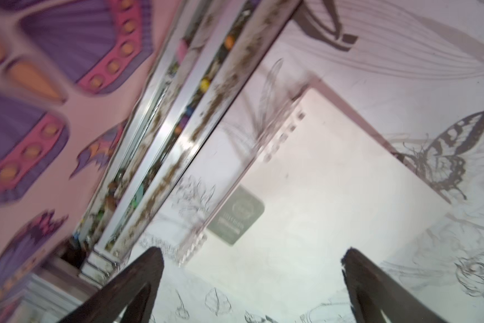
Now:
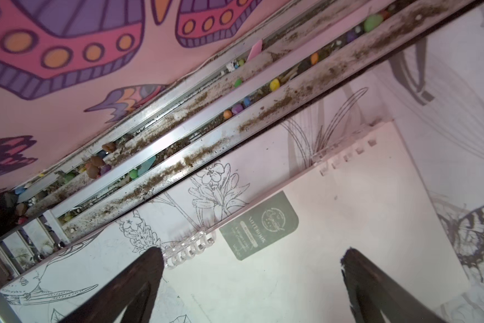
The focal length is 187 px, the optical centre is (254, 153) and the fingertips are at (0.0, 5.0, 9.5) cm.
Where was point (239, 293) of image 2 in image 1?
[242, 267]
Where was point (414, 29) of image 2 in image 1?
out of view
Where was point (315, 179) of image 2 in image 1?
[263, 167]
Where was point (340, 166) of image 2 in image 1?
[280, 148]
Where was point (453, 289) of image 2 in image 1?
[434, 213]
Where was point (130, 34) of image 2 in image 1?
[48, 122]
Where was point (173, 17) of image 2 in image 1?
[73, 87]
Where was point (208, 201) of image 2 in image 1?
[191, 209]
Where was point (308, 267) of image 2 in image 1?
[288, 235]
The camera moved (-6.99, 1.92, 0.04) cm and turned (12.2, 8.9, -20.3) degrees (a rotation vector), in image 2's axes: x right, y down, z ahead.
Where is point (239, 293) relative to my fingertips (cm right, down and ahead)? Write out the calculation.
In image 1: (242, 267)
Lens distortion: small
With the camera's turn undone = (242, 267) rotated by (-12.2, -8.9, 20.3) degrees = (152, 317)
Parallax in x = 152 - 239 = -87 px
Pixels from centre = 152 - 254 = -102 px
Depth = (focal length * move right - pixels from centre * move ahead) / parallax = (187 * (-6.99) - (-102) * 0.04) / (-87) = (-1307.13 - (-4.08)) / (-87) = -1303.05 / (-87) = 15.0 cm
Right of the camera: about -1.2 cm
Down from the camera: about 10.5 cm
Offset = (right, down, depth) - fingertips = (-1.2, 10.5, 15.0) - (0.0, 5.0, 9.5) = (-1.2, 5.5, 5.5) cm
Would the fingertips close on that exact spot? no
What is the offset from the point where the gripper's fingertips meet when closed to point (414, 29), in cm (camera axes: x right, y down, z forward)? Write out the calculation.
In image 1: out of view, so can't triangulate
Estimated depth: about 14.3 cm
Right of the camera: about 12.3 cm
Down from the camera: about -8.9 cm
Offset = (right, down, depth) - fingertips = (12.3, -8.9, 14.3) - (0.0, 5.0, 9.5) = (12.3, -13.9, 4.8) cm
Would the fingertips close on that exact spot? no
